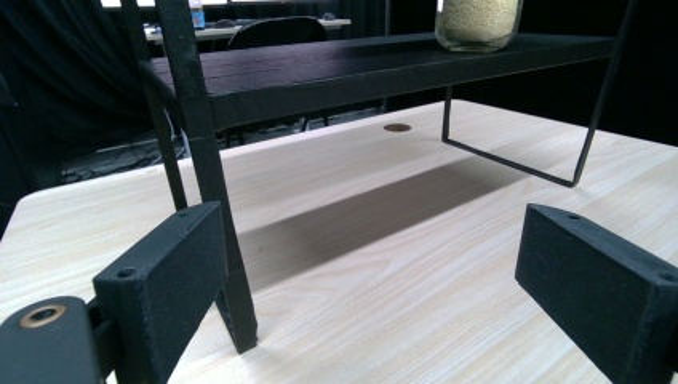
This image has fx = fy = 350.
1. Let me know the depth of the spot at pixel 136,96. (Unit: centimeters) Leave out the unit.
244.0
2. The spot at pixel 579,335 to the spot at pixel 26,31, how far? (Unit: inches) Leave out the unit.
112.3
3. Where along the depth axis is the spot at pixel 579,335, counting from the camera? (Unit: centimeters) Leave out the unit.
7.7
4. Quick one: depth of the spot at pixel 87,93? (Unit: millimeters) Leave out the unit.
2269
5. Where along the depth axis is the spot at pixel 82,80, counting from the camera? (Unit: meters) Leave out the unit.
2.240
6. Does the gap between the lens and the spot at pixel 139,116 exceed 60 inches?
yes
